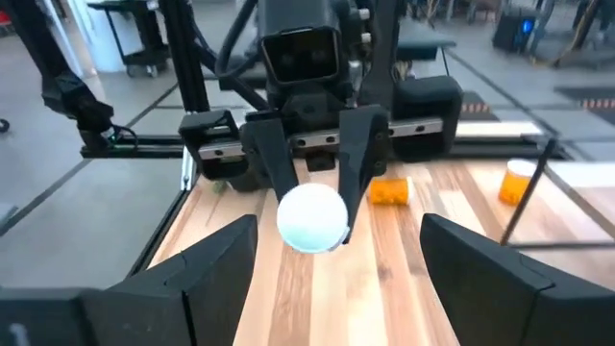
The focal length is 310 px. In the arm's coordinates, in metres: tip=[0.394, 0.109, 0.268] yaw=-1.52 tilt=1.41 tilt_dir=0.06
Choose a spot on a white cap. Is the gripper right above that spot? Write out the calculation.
White cap: pixel (312, 211)
Spot straight below the gripper: (341, 243)
Offset right in the picture: about -0.010 m
Offset up in the picture: about 0.009 m
Picture right, in the arm's axes = (cos(yaw), sin(yaw)) = (cos(-1.52), sin(-1.52)) = (0.051, -0.999)
Picture up, in the arm's axes = (-sin(yaw), cos(yaw)) = (0.999, 0.051)
Move = offset right * picture right + offset up * picture up = -0.010 * (0.051, -0.999) + 0.009 * (0.999, 0.051) = (0.008, 0.010) m
New position = tip + move = (0.394, 0.109) + (0.008, 0.010) = (0.402, 0.119) m
Length of the move = sqrt(0.008^2 + 0.010^2) = 0.013 m
Lined up (within 0.02 m)? 0.013 < 0.02, so yes
